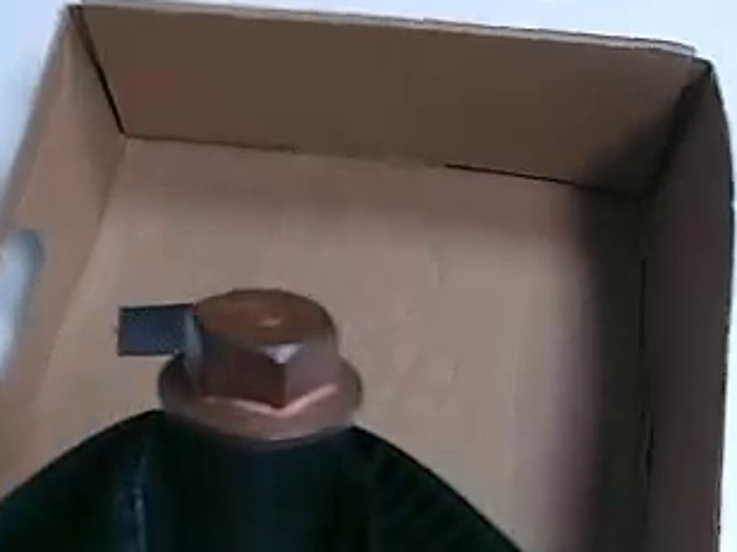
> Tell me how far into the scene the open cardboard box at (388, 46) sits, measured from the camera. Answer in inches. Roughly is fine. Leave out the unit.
13
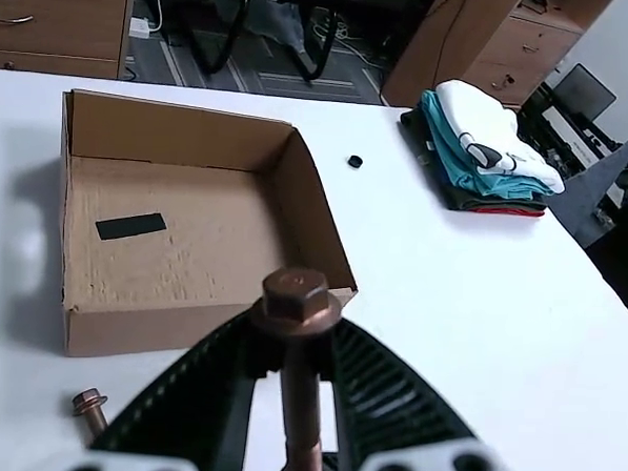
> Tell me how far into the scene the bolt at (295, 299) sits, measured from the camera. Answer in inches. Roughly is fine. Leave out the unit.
5
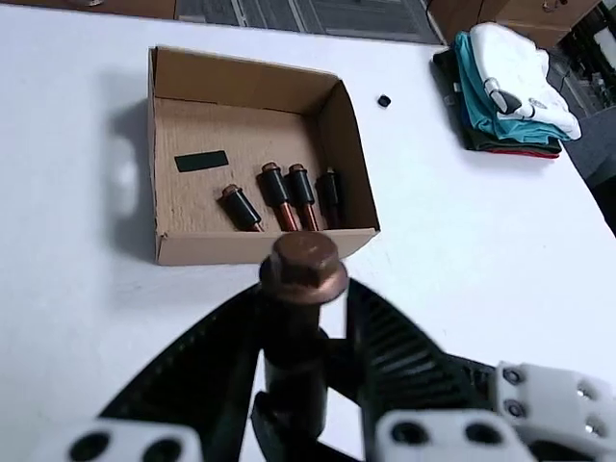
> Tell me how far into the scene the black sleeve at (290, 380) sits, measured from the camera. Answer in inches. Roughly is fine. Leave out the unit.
5
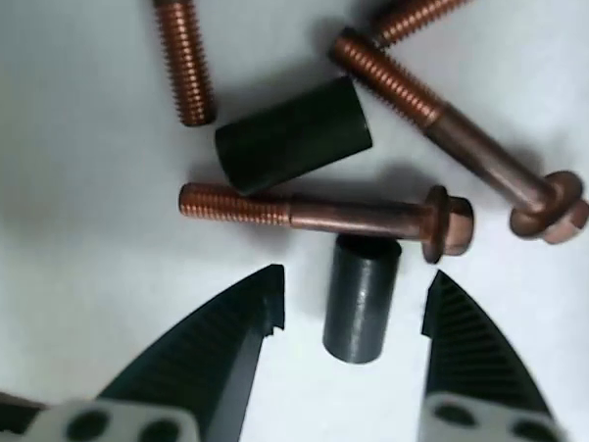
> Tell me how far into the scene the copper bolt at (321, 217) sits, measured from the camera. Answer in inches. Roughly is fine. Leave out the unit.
4
